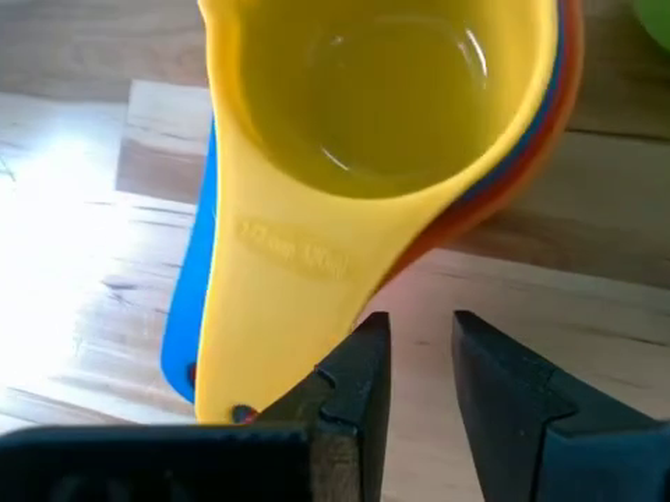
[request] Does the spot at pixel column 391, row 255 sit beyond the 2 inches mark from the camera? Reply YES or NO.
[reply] YES.
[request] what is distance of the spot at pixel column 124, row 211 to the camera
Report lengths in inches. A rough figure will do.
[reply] About 7 inches.
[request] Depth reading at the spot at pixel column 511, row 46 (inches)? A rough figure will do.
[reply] About 4 inches.
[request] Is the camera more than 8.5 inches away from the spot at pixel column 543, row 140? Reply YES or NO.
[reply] NO.
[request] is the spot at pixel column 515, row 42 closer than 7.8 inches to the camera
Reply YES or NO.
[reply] YES.
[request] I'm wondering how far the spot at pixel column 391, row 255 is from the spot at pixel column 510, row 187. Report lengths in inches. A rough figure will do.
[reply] About 1 inch.
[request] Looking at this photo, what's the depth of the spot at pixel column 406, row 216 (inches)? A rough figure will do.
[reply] About 4 inches.
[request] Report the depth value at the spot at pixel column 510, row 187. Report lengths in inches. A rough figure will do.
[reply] About 4 inches.
